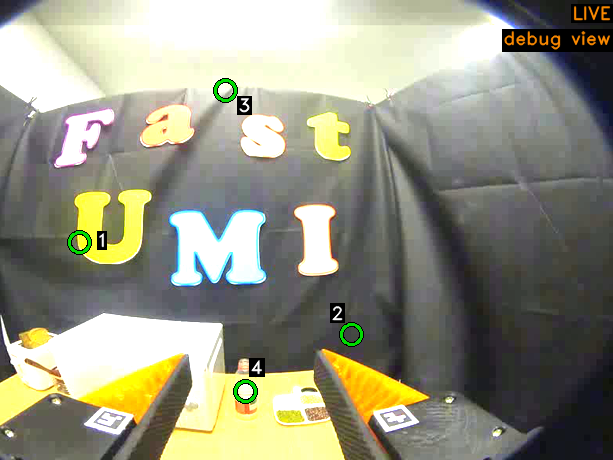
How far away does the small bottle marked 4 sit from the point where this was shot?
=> 46.2 centimetres
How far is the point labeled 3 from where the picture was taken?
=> 95.1 centimetres
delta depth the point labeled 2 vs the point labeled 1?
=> 29.9 centimetres
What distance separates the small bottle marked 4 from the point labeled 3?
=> 127.3 centimetres
